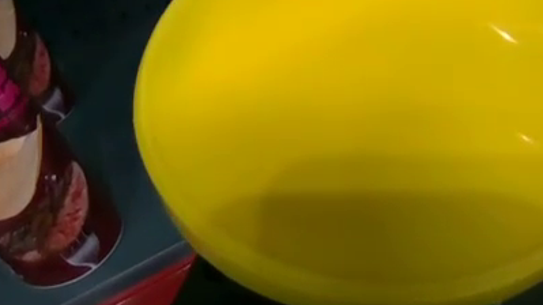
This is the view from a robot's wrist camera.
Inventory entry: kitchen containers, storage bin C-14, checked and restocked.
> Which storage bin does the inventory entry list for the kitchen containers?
The kitchen containers are listed in storage bin C-14.
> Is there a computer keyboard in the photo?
No, there isn't.
> Can you tell how far the point at (30, 290) is from the camera?
Roughly 267 mm.
> Is the point at (125, 105) or is the point at (104, 60) the farther one from the camera?
It's the point at (104, 60).
> how far is it the point at (23, 256) to the point at (125, 105)
Roughly 168 mm.
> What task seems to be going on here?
Probably handling a yellow bowl
> How far is the point at (104, 60) located from the maroon can @ (4, 170)?
Roughly 254 mm in a straight line.
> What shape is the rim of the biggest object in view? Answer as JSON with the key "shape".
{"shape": "round"}
